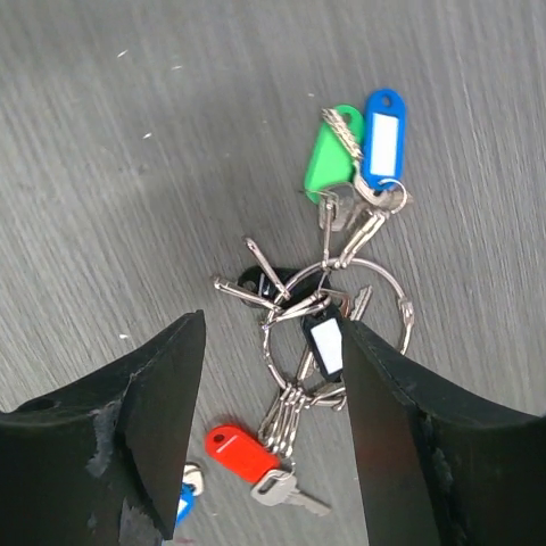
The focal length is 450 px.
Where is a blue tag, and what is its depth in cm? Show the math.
Pixel: (385, 114)
Opposite edges: (381, 190), (387, 89)
Size in the image = √((387 − 381)² + (190 − 89)²) = 101 px
Actual size ≈ 4.8 cm
Distance from the camera = focal length × actual size / size in the image = 450 × 4.8 / 101 = 21.4 cm
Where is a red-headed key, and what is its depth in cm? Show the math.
Pixel: (240, 454)
Opposite edges: (230, 469), (252, 438)
Size in the image = √((252 − 230)² + (469 − 438)²) = 38 px
Actual size ≈ 2.1 cm
Distance from the camera = focal length × actual size / size in the image = 450 × 2.1 / 38 = 24.9 cm
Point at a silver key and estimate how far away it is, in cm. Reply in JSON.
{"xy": [275, 488], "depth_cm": 25.2}
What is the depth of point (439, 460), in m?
0.060
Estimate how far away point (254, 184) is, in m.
0.212
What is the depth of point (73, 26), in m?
0.182
